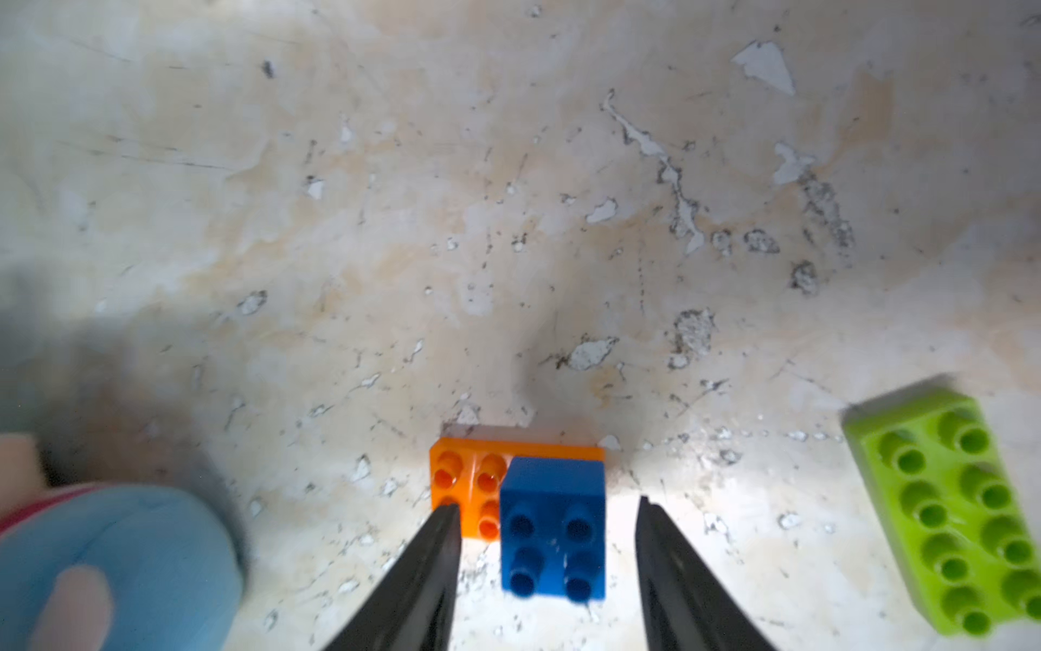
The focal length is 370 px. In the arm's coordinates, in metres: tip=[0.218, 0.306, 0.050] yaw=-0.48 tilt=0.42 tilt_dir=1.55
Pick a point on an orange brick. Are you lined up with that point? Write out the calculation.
Orange brick: pixel (468, 464)
Going straight down, the gripper lands at: (543, 506)
Offset right in the image ≈ -0.030 m
Offset up in the image ≈ 0.000 m
Image right, in the arm's axes = (cos(yaw), sin(yaw)) = (cos(-0.48), sin(-0.48)) = (0.887, -0.462)
Image up, in the arm's axes = (-sin(yaw), cos(yaw)) = (0.462, 0.887)
Move = offset right × image right + offset up × image up = -0.030 × (0.887, -0.462) + 0.000 × (0.462, 0.887) = (-0.027, 0.014) m
Target = tip + move = (0.218, 0.306) + (-0.027, 0.014) = (0.191, 0.320) m
Distance to move = √((-0.027)² + 0.014²) = 0.030 m
Lined up (within 0.02 m)? 0.030 ≥ 0.02, so no
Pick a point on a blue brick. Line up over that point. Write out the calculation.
Blue brick: pixel (551, 496)
Going straight down, the gripper lands at: (543, 506)
Offset right in the image ≈ 0.003 m
Offset up in the image ≈ 0.004 m
Image right, in the arm's axes = (cos(yaw), sin(yaw)) = (cos(-0.48), sin(-0.48)) = (0.887, -0.462)
Image up, in the arm's axes = (-sin(yaw), cos(yaw)) = (0.462, 0.887)
Move = offset right × image right + offset up × image up = 0.003 × (0.887, -0.462) + 0.004 × (0.462, 0.887) = (0.005, 0.002) m
Target = tip + move = (0.218, 0.306) + (0.005, 0.002) = (0.223, 0.308) m
Distance to move = √(0.005² + 0.002²) = 0.005 m
Lined up to begin with (within 0.02 m)? 0.005 < 0.02, so yes
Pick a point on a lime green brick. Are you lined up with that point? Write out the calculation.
Lime green brick: pixel (927, 457)
Going straight down, the gripper lands at: (543, 506)
Offset right in the image ≈ 0.107 m
Offset up in the image ≈ 0.014 m
Image right, in the arm's axes = (cos(yaw), sin(yaw)) = (cos(-0.48), sin(-0.48)) = (0.887, -0.462)
Image up, in the arm's axes = (-sin(yaw), cos(yaw)) = (0.462, 0.887)
Move = offset right × image right + offset up × image up = 0.107 × (0.887, -0.462) + 0.014 × (0.462, 0.887) = (0.101, -0.037) m
Target = tip + move = (0.218, 0.306) + (0.101, -0.037) = (0.319, 0.269) m
Distance to move = √(0.101² + (-0.037)²) = 0.108 m
Lined up (within 0.02 m)? 0.108 ≥ 0.02, so no
